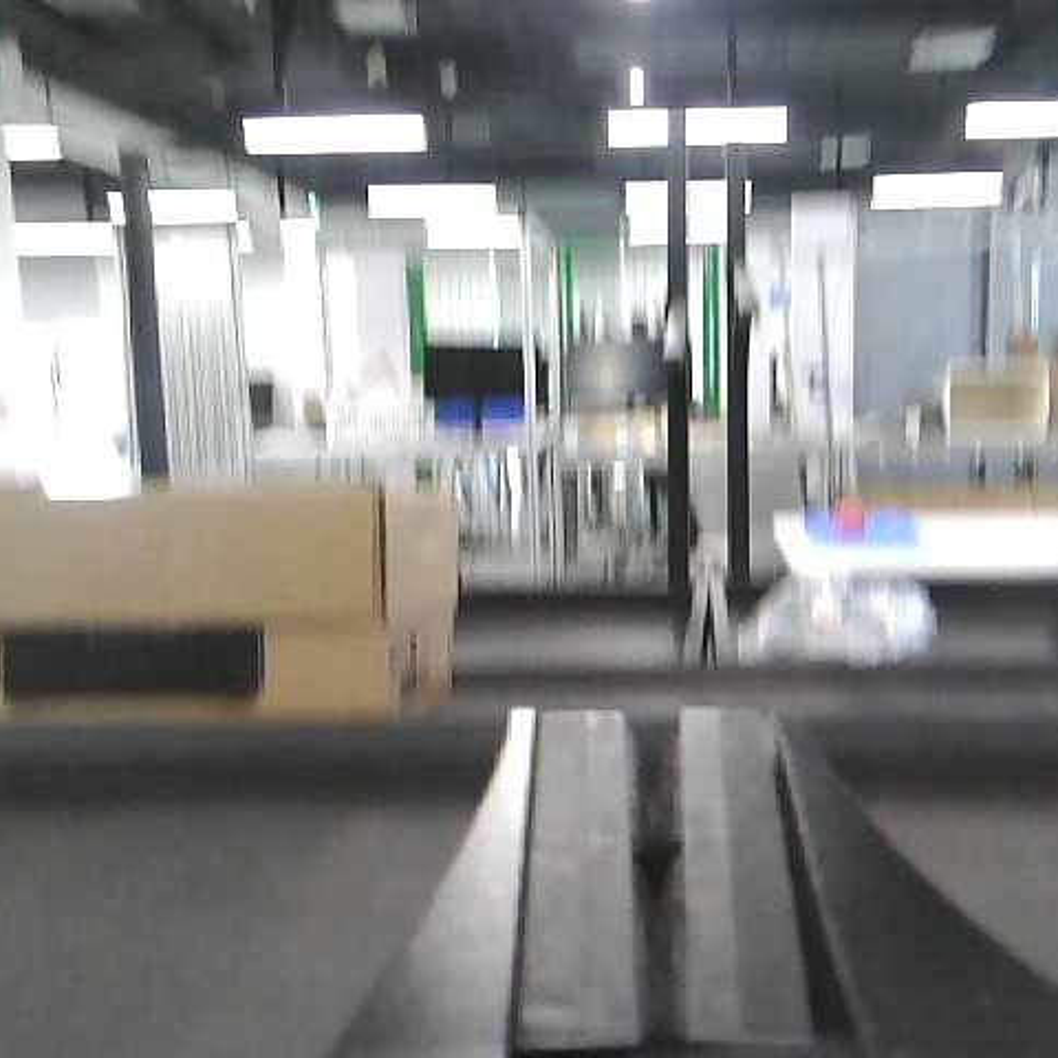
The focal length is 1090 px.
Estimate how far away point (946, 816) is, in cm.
90.1
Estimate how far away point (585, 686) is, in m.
1.18
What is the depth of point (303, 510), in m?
0.97
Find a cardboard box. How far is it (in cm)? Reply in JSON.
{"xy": [265, 556], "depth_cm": 97.6}
